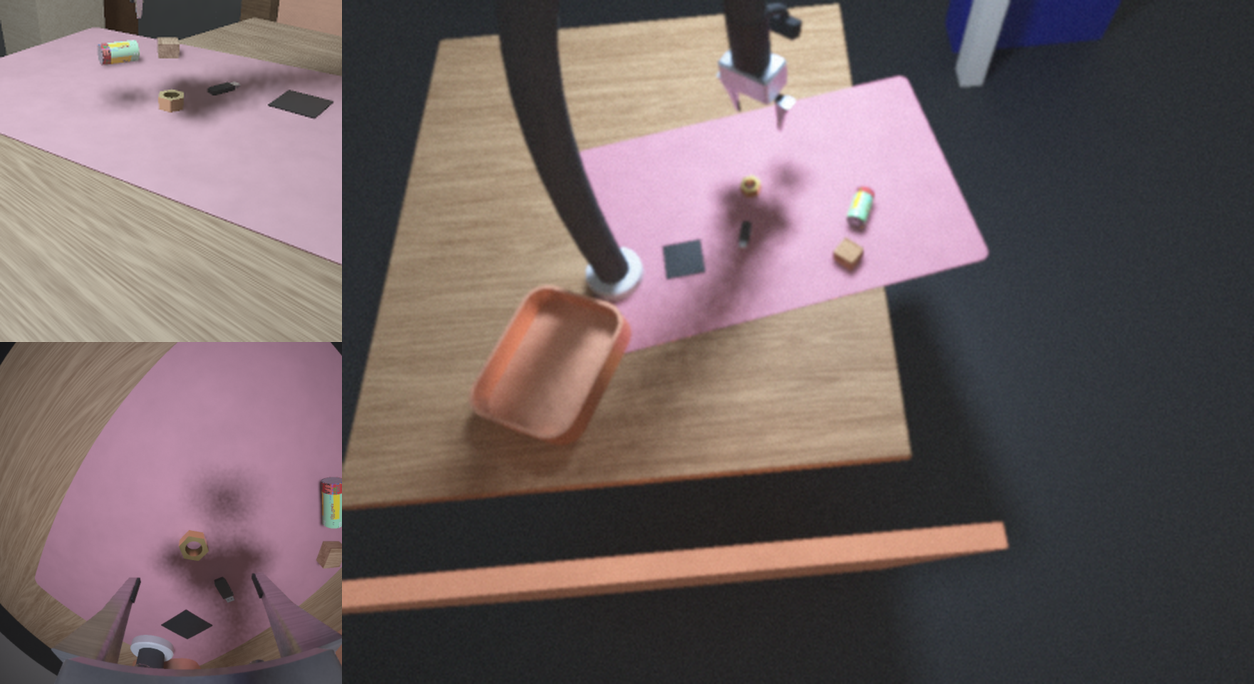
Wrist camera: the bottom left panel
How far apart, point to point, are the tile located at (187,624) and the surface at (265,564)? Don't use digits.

seventeen centimetres

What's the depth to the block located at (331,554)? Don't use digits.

twenty-one centimetres

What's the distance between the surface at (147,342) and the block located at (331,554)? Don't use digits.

thirty-seven centimetres

